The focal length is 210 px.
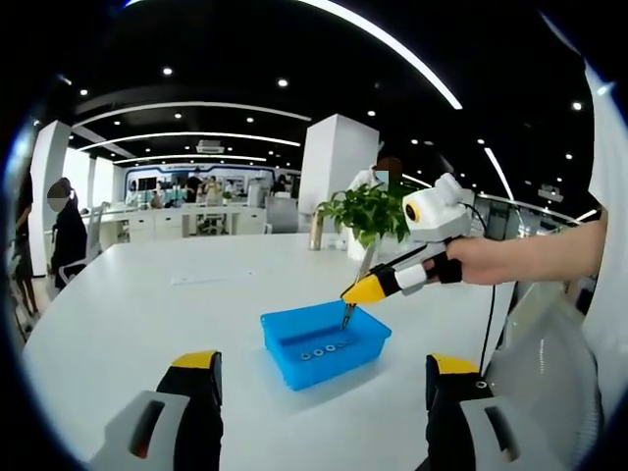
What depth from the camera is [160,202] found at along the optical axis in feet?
12.764

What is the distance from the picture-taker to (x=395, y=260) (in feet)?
0.837

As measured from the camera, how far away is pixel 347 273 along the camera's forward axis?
2.224 ft

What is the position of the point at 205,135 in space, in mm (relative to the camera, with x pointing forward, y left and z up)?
(3735, 2902, 2855)

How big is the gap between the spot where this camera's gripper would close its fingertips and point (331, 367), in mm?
146

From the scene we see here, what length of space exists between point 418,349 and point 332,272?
39.8 cm

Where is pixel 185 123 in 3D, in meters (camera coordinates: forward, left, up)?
(2.927, 2.954, 2.768)

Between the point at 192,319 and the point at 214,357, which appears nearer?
the point at 214,357

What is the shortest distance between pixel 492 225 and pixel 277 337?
6.217 meters

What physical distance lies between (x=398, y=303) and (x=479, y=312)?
254 mm

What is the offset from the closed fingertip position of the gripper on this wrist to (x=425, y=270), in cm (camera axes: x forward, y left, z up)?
(9.0, -10.4, 4.1)

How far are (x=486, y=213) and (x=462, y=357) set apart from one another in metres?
6.140

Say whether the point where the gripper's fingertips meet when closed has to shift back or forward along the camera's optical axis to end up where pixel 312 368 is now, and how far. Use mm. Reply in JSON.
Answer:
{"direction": "forward", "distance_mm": 98}

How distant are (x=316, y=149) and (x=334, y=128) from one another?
21.32 inches

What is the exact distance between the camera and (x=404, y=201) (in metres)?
0.252

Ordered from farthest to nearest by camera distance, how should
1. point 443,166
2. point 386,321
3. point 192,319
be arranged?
point 443,166 → point 386,321 → point 192,319

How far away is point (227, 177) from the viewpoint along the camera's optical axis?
4.584 meters

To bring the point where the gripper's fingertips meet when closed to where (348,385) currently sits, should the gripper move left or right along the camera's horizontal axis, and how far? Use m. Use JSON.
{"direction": "right", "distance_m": 0.027}

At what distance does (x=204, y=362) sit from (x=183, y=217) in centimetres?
263.7

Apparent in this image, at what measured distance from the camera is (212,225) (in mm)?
3860

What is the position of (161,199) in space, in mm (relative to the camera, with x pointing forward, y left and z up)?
(3905, 4223, 1407)

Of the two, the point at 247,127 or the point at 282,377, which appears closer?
the point at 282,377

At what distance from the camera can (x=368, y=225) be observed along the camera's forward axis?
0.743 meters

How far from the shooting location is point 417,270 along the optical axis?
0.672 feet

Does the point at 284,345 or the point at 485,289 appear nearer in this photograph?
the point at 284,345

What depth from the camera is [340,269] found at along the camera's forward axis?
713 millimetres

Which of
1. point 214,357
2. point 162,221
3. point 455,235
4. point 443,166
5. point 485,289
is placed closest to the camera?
point 214,357
